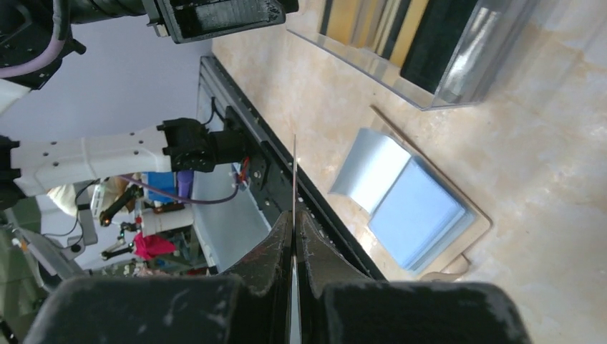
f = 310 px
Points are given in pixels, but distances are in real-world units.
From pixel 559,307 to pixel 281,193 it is 37.4 cm.
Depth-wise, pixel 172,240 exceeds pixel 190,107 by 204.8 cm.
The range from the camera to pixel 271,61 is 48.2 cm.
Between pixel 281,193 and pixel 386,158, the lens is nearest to pixel 386,158.
